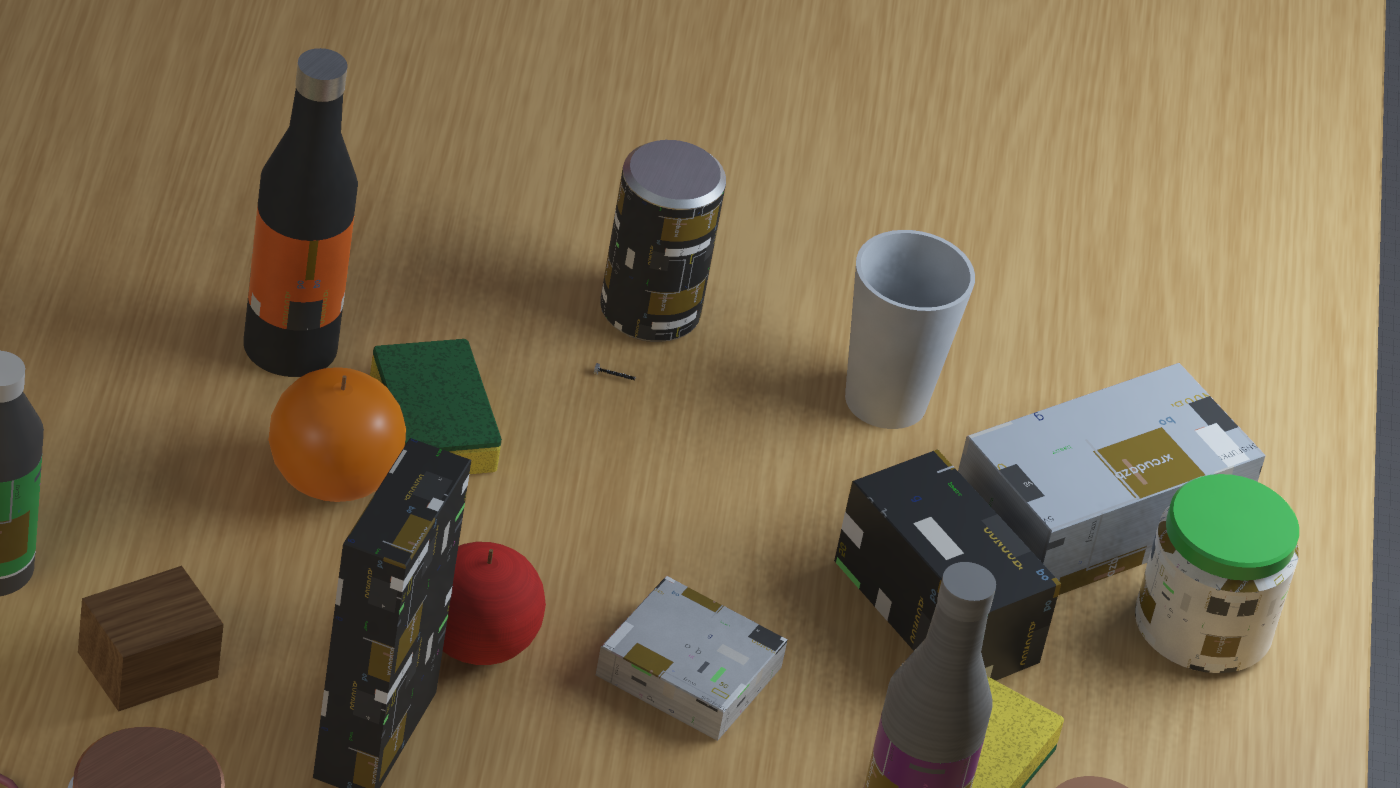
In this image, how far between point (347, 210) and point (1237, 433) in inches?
22.62

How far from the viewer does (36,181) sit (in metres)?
3.200

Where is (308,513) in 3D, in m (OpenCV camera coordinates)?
(-0.240, 0.073, 3.012)

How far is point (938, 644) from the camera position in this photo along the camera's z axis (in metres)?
2.735

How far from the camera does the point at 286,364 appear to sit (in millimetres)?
3091

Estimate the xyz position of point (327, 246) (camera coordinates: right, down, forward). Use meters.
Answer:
(-0.229, -0.091, 3.030)

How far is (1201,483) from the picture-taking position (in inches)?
118.18

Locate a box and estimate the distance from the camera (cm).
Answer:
(1104, 470), 304.5 cm

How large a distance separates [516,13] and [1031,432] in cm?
55.3

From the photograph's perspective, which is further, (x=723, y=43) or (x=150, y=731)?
(x=723, y=43)

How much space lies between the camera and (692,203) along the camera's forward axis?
3090 mm

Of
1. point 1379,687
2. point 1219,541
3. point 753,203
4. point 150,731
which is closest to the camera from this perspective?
point 150,731

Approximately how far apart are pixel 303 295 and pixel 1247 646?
2.037ft

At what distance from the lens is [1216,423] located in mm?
3092

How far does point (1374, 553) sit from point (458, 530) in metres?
1.681

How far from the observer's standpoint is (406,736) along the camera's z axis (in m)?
2.876

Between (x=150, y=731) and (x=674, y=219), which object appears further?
(x=674, y=219)

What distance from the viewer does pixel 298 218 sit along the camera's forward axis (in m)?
3.009
